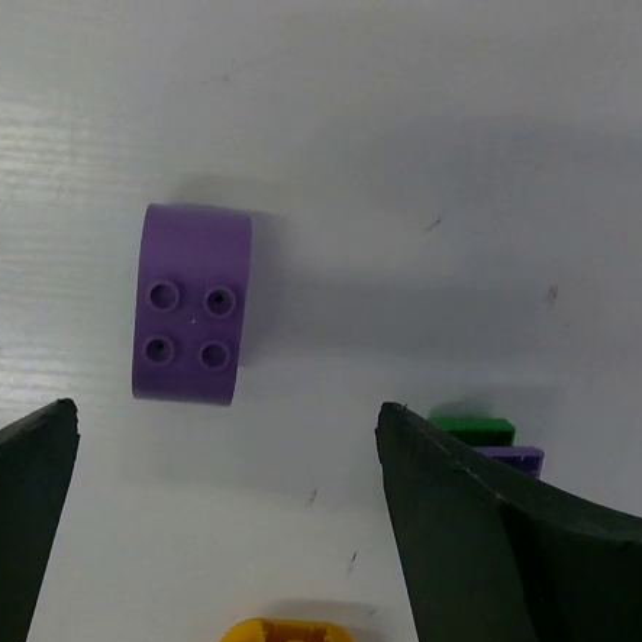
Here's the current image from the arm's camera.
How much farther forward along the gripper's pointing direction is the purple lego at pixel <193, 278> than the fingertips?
~37 mm
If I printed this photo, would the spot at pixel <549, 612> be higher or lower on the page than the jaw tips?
lower
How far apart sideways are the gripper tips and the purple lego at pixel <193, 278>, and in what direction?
10 mm left
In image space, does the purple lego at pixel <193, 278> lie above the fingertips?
yes
